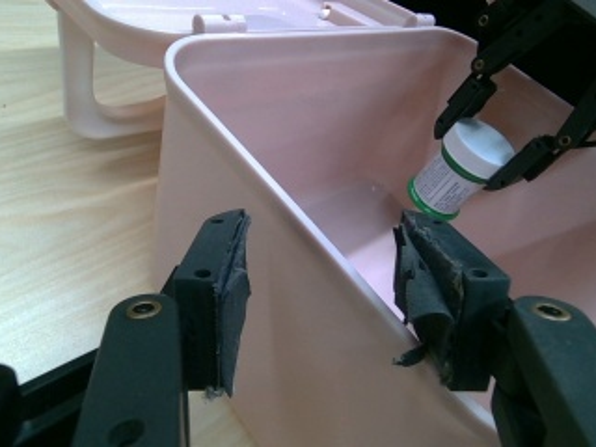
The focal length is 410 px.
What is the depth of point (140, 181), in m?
0.261
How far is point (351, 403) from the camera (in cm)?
9.9
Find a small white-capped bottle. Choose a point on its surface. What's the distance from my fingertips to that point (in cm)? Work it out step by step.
Where the fingertips would meet: at (323, 250), depth: about 11.4 cm
Small white-capped bottle: at (475, 153), depth: about 22.4 cm
Ahead = object depth - fingertip depth = 22.4 - 11.4 = 11.0 cm
Right of the fingertips: about 9.4 cm
Down from the fingertips: about -4.6 cm
Distance = sqrt(ahead^2 + right^2 + down^2) = sqrt(11.0^2 + 9.4^2 + (-4.6)^2) = 15.2 cm
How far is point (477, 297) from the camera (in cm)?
7.1
